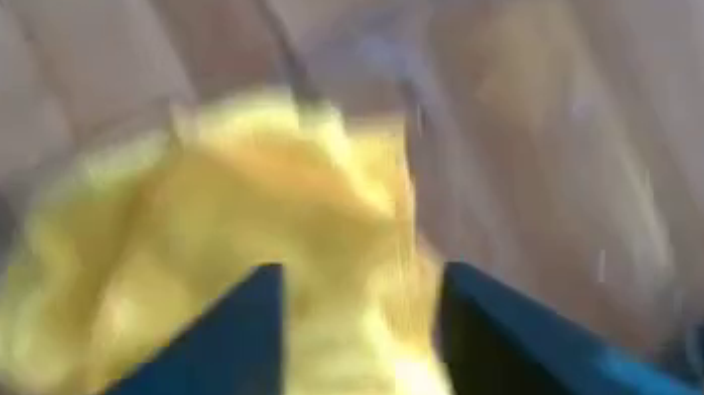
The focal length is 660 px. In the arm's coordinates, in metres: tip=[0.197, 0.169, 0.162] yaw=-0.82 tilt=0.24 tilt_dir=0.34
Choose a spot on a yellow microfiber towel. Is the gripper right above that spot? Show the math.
Yellow microfiber towel: at (265, 186)
Spot straight below the gripper: (308, 184)
Gap right in the picture: about -0.015 m
Gap up in the picture: about 0.000 m
Picture right, in the arm's axes = (cos(yaw), sin(yaw)) = (cos(-0.82), sin(-0.82)) = (0.682, -0.731)
Picture up, in the arm's axes = (-sin(yaw), cos(yaw)) = (0.731, 0.682)
Move = gap right * picture right + gap up * picture up = -0.015 * (0.682, -0.731) + 0.000 * (0.731, 0.682) = (-0.010, 0.011) m
Goal = tip + move = (0.197, 0.169) + (-0.010, 0.011) = (0.187, 0.180) m
Length of the move = sqrt((-0.010)^2 + 0.011^2) = 0.015 m
Lined up (within 0.02 m)? 0.015 < 0.02, so yes
